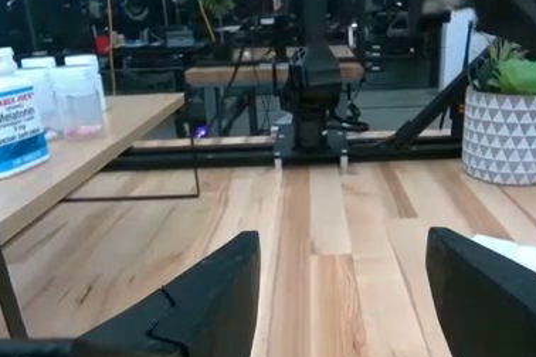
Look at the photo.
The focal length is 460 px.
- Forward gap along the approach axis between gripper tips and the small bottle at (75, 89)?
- 29.4 cm.
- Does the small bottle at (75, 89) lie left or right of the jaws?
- Left.
